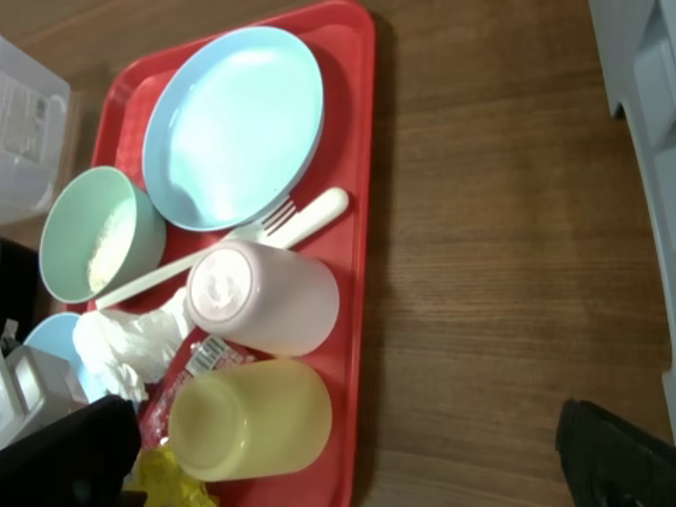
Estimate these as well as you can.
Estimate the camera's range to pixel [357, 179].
About 33.8 centimeters from the camera.
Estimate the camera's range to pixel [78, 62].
About 54.9 centimeters from the camera.
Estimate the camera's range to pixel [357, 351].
About 29.7 centimeters from the camera.
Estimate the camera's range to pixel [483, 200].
About 29.8 centimeters from the camera.
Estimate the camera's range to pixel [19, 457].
About 6.5 centimeters from the camera.
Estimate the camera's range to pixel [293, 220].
About 34.4 centimeters from the camera.
